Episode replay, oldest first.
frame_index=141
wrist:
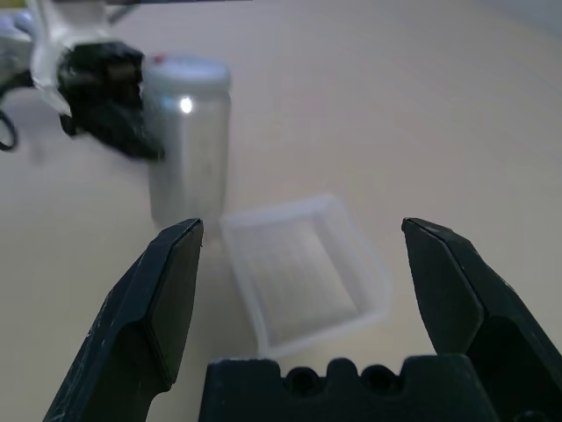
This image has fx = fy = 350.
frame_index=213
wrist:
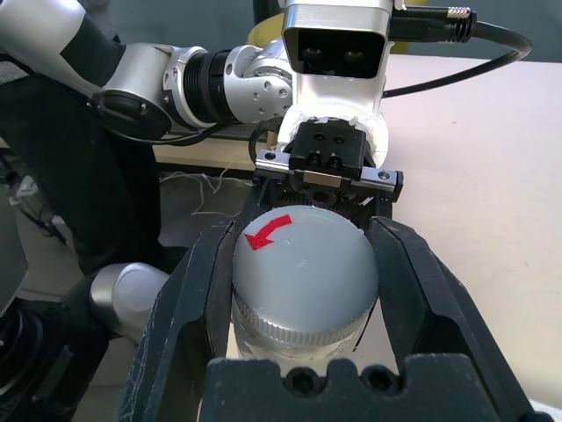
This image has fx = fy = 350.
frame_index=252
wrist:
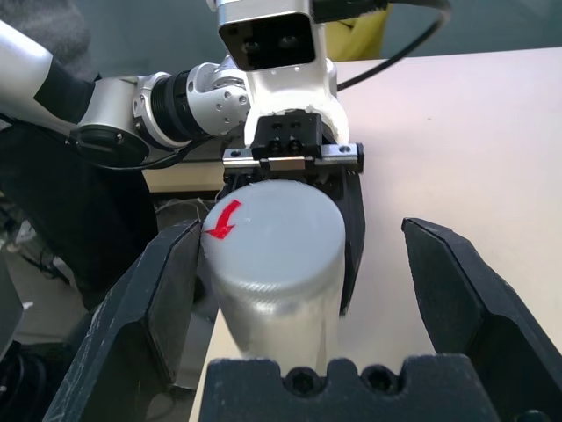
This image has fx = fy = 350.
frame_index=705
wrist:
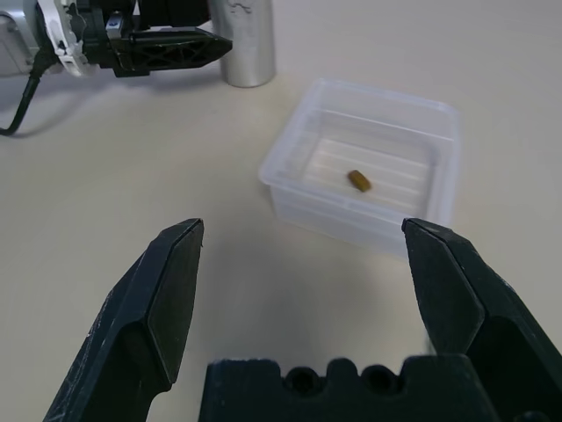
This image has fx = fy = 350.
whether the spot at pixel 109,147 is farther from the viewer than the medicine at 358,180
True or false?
true
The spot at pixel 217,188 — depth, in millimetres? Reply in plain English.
Estimated at 248 millimeters.
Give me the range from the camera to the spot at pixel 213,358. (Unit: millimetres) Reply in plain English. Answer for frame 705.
Roughly 177 millimeters from the viewpoint.
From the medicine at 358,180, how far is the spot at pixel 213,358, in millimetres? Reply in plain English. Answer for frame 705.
roughly 143 millimeters
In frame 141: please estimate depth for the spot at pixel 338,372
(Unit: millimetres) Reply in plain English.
Looks like 60 millimeters.
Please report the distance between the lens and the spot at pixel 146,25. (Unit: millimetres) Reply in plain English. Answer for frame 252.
About 1319 millimeters from the camera.
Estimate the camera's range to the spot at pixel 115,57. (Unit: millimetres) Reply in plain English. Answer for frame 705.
Roughly 276 millimeters from the viewpoint.
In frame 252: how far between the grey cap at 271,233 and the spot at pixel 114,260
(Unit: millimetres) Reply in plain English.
About 888 millimeters.
